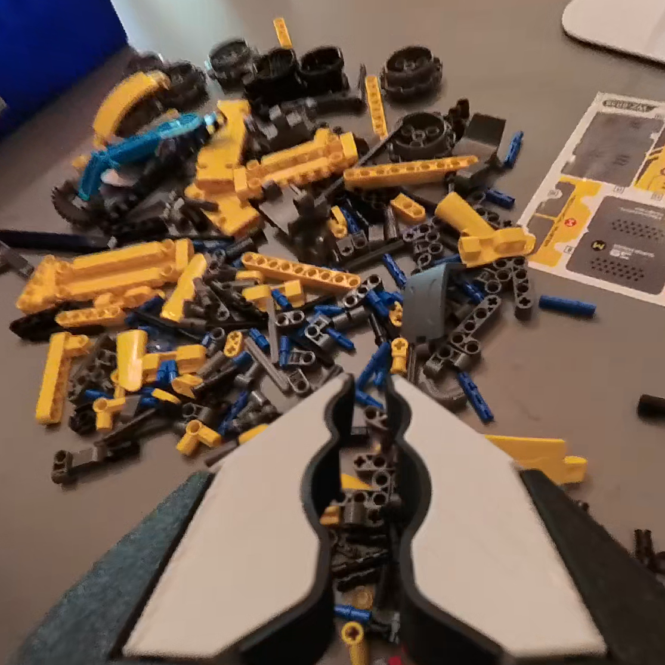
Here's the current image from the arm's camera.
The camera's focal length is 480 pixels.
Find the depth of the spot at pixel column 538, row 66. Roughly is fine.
It's about 13 in away.
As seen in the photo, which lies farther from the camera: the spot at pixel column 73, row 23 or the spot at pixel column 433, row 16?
The farther one is the spot at pixel column 73, row 23.
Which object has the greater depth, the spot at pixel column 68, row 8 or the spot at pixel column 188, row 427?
The farther one is the spot at pixel column 68, row 8.
